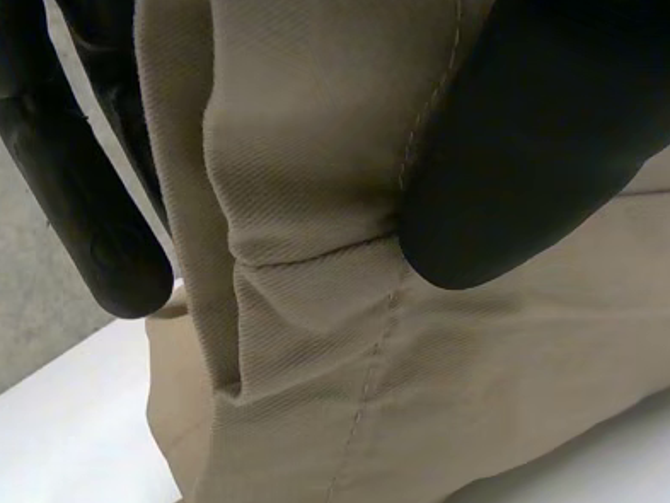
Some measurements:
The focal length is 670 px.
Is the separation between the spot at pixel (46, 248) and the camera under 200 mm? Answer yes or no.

no

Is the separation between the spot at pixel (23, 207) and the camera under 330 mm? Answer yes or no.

no

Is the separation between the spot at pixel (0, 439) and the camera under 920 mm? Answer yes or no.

yes

